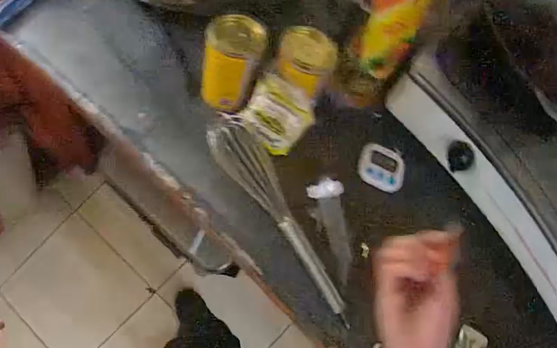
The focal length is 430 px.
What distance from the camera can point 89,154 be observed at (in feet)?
4.086

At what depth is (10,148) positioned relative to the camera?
111.0 centimetres

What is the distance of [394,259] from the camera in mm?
351

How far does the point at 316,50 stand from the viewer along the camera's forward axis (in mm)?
517

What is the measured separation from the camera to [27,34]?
0.659 metres

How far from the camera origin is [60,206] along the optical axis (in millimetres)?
1244
